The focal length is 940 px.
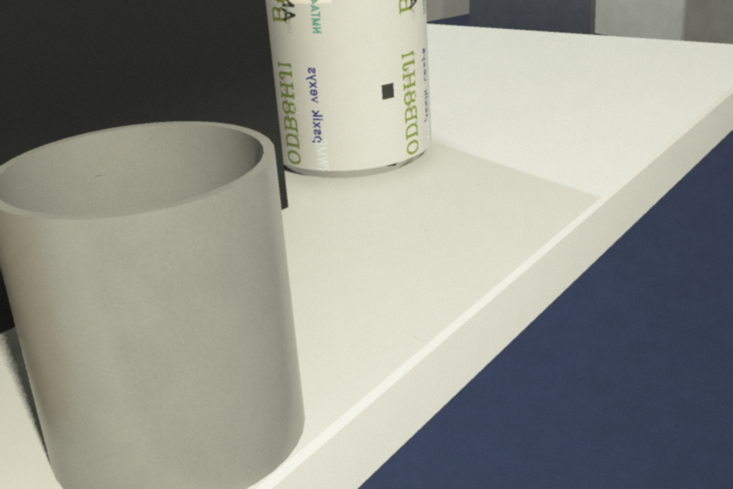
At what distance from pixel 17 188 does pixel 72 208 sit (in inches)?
0.91

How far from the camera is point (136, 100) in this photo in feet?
1.213

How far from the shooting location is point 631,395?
1504 mm

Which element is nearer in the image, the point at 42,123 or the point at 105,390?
the point at 105,390

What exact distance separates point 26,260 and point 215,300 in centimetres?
4.6

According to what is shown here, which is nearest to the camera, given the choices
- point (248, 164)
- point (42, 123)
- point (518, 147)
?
point (248, 164)

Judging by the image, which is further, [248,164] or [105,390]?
[248,164]

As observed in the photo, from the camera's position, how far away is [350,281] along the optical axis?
14.53 inches

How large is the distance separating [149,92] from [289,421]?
167 millimetres

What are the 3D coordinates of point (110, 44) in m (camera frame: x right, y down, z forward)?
(-0.097, -0.076, 0.355)

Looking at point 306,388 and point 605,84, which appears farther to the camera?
point 605,84

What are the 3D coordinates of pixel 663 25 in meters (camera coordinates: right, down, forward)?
(1.141, -0.841, 3.598)

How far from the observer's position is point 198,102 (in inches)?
15.46

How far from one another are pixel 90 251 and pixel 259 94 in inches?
8.27

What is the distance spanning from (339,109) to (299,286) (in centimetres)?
12.1

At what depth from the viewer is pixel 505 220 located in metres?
0.414

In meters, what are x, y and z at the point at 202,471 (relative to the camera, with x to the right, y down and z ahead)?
(-0.043, 0.060, 0.248)

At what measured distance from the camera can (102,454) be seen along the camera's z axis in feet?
0.800

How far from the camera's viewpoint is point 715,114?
0.553 meters

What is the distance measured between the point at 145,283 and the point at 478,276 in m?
0.172

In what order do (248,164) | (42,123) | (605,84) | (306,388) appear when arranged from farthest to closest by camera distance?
(605,84) → (42,123) → (306,388) → (248,164)

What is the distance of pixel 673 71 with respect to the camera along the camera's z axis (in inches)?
24.50

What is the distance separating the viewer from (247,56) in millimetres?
406
